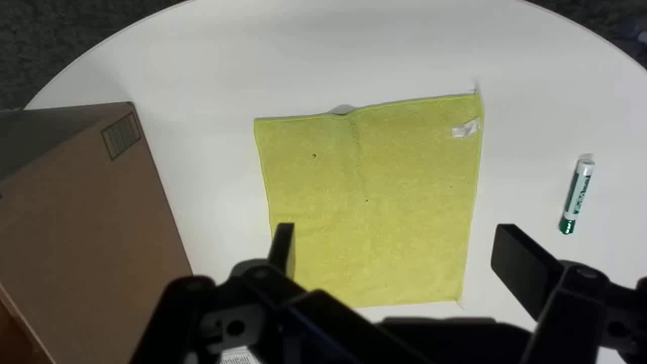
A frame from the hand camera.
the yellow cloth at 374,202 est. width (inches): 12.3
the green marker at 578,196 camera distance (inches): 21.2
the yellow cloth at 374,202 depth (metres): 0.558
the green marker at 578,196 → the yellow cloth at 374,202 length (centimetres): 29.3
